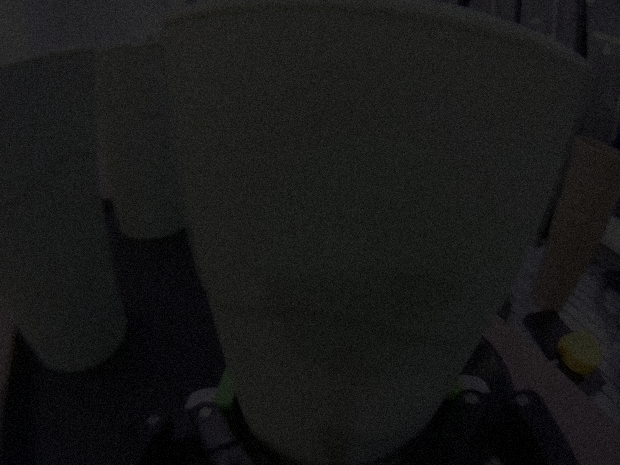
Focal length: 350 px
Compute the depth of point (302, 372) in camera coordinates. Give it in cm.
7.5

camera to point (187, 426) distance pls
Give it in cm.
9.1

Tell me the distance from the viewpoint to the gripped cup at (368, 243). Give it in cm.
5.8

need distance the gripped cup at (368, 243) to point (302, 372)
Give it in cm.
3.5

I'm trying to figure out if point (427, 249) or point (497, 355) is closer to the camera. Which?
point (427, 249)

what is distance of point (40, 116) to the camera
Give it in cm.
9.8

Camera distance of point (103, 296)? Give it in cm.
16.0

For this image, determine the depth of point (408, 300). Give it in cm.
6.4

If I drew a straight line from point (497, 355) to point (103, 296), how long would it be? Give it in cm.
21.4

